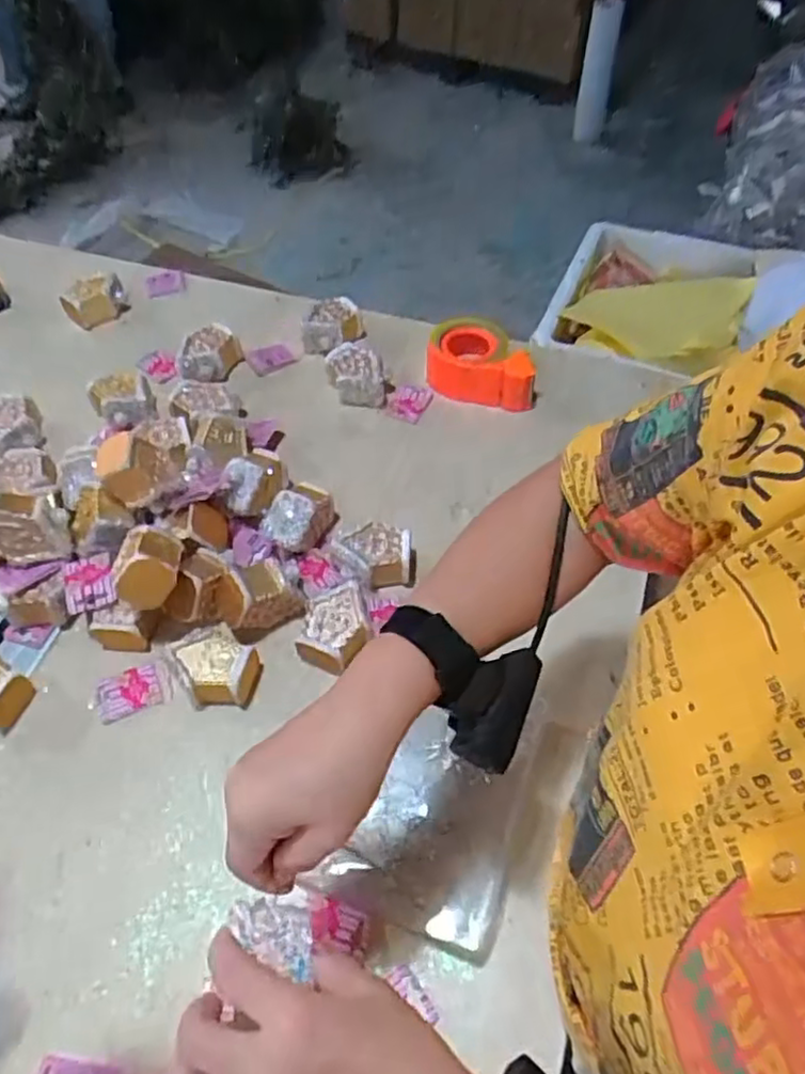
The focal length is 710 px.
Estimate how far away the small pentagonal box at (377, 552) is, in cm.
75.6
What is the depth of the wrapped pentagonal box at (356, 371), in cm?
91.9
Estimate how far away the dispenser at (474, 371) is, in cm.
91.5
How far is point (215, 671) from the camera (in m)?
0.660
